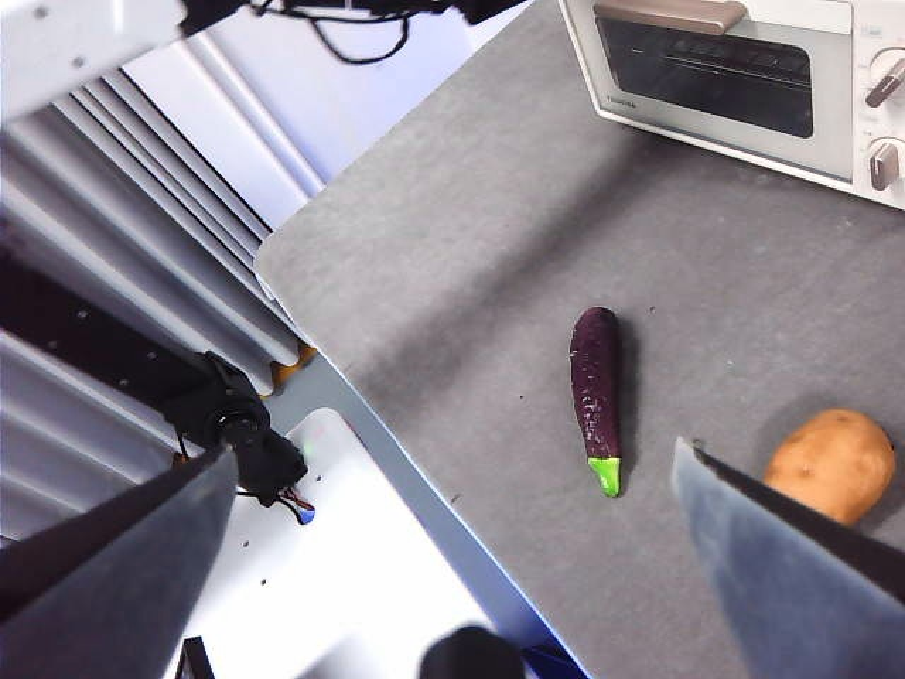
would 10cm of forward travel leave the gripper short of the potato near <835, 466>
Answer yes or no.
=> yes
how far the eggplant near <596, 335> from gripper fingers
Answer in centimetres.
=> Estimated at 42.5cm.
gripper has to go left to reach the potato near <835, 466>? Answer yes or no.
=> no
Homework: given the wrist camera view, must the robot's hand move up or down to point directly at the potato near <835, 466>?
=> Down from the camera's view.
